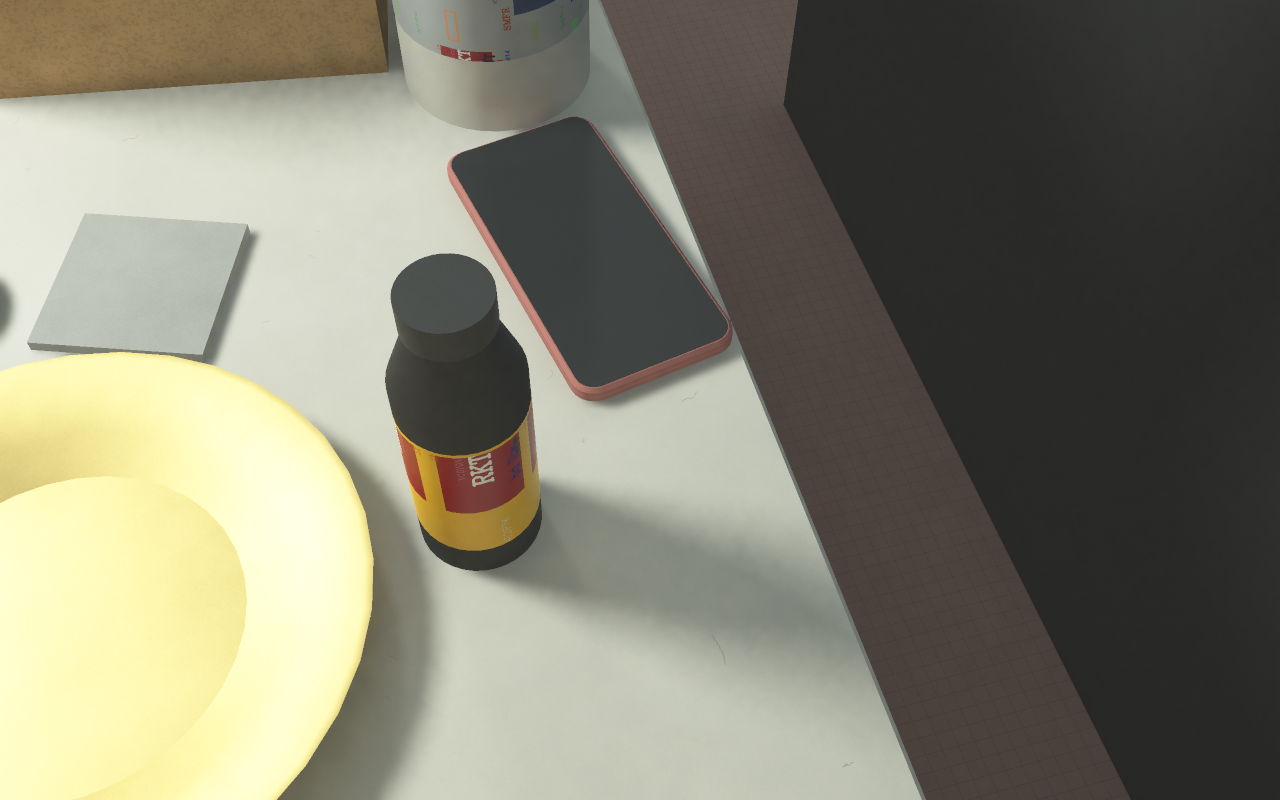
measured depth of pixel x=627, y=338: 50.5 centimetres
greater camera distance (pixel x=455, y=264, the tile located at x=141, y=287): The tile located at x=141, y=287
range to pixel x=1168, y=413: 86.1 centimetres
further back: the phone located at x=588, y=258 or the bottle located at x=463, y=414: The phone
